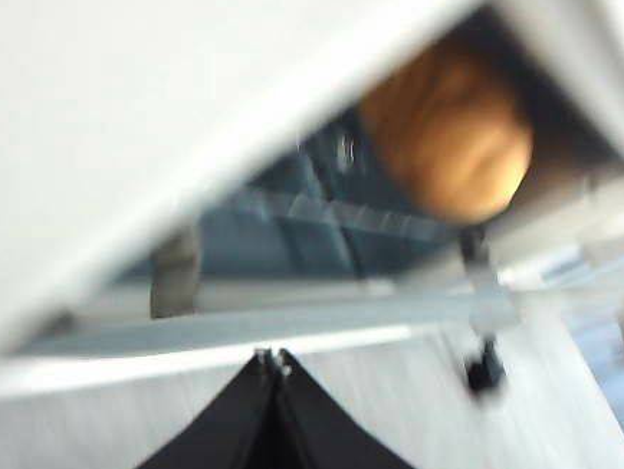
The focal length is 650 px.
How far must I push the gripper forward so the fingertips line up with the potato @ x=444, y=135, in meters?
I'd say 0.189 m.
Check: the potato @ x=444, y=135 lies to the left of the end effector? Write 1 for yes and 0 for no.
0
